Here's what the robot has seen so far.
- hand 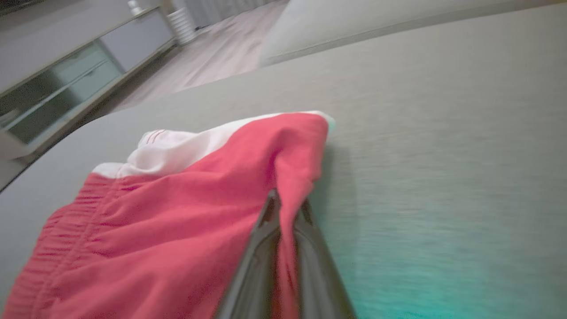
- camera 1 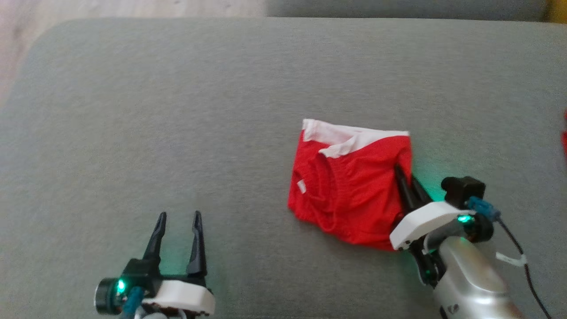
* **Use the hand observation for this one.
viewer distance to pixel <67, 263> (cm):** 12.4
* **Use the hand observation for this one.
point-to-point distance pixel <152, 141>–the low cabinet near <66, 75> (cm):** 217.1
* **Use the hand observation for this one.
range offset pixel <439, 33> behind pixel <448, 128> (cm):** 8.4
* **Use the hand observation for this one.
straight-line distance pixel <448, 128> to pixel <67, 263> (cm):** 23.6
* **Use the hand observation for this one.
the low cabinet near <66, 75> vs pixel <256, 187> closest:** pixel <256, 187>
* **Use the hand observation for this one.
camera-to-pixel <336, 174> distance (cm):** 12.4
